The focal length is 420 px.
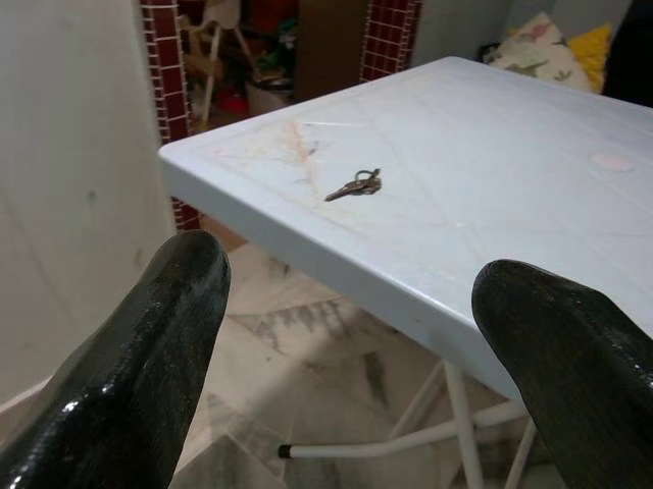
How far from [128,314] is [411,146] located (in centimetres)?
47.3

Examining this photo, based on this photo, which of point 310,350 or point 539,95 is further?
point 310,350

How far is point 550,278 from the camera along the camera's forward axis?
0.08 m

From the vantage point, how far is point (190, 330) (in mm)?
75

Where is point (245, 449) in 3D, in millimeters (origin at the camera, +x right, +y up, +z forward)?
(-183, -450, 902)

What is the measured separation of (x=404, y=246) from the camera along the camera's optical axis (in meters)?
0.33

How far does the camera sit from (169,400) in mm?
67

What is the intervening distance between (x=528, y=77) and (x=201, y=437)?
107.3cm

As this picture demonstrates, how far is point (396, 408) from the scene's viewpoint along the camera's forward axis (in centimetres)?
99.9

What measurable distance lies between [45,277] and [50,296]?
0.155ft

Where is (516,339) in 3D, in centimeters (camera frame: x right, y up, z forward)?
(4.0, -2.0, 8.8)

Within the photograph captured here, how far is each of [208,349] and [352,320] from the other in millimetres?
1153

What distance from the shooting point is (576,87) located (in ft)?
4.06

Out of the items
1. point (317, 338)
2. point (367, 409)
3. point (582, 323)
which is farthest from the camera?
point (317, 338)

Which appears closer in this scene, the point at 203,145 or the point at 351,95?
the point at 203,145

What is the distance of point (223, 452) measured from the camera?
0.89 metres

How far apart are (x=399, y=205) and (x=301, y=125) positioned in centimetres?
20.0

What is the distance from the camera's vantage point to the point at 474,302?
0.11 metres

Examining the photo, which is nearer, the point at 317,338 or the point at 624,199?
the point at 624,199

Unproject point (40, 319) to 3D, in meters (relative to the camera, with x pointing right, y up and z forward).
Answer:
(-0.591, -0.154, 0.842)

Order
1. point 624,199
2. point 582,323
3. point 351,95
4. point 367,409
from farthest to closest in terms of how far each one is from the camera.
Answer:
1. point 367,409
2. point 351,95
3. point 624,199
4. point 582,323

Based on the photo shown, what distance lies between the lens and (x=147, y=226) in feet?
3.06
